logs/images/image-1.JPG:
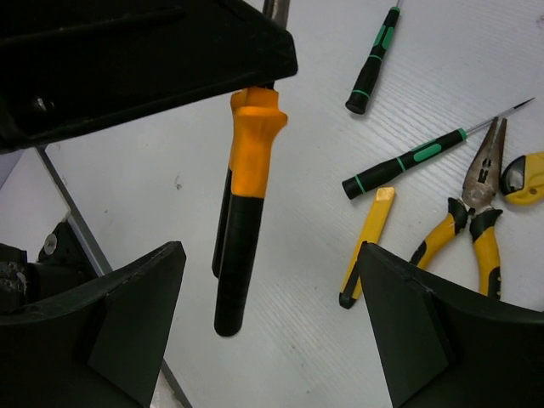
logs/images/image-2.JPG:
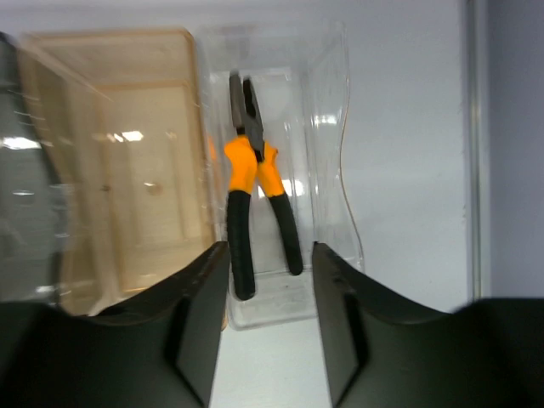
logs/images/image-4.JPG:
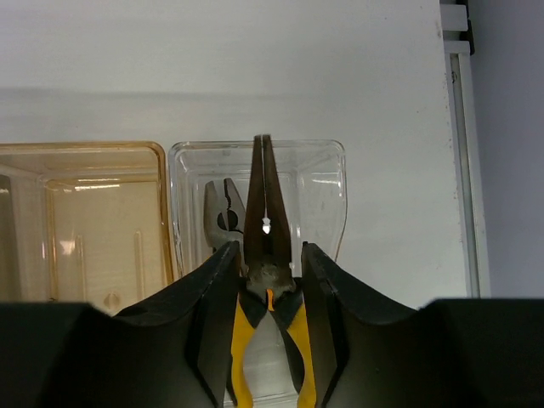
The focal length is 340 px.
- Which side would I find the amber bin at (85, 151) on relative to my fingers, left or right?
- Left
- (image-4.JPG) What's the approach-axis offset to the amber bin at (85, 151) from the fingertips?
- ~5.6 centimeters
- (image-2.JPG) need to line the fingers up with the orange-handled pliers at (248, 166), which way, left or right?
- Left
